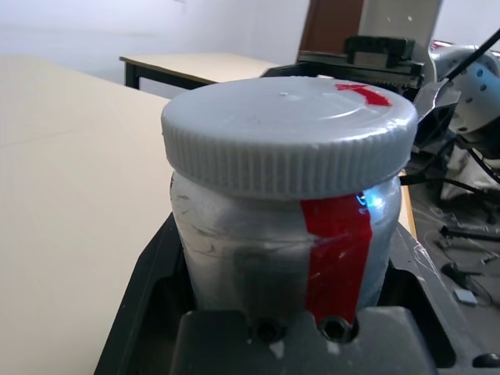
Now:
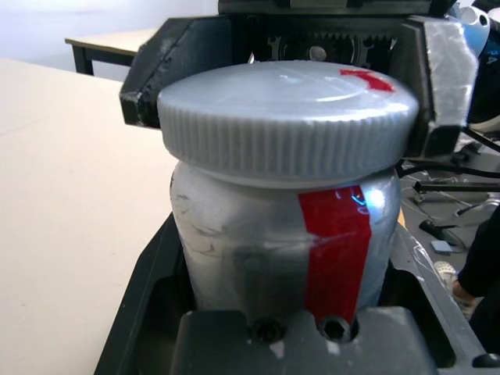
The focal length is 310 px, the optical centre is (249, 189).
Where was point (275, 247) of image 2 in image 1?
moved
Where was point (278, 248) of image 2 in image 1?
moved
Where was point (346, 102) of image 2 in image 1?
moved
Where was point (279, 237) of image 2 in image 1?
moved
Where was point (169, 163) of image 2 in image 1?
hidden
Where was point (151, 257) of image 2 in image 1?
on the gripper
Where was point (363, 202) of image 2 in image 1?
moved
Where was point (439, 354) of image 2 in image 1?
on the gripper
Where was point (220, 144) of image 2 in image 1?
moved
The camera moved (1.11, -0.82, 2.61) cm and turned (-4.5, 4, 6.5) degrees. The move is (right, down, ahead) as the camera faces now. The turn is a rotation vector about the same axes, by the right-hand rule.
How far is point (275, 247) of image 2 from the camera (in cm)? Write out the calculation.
Same point in image 1: it moved, so can't triangulate
Depth ≈ 6.5 cm
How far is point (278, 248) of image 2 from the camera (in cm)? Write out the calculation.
Same point in image 1: it moved, so can't triangulate
Depth ≈ 6.5 cm
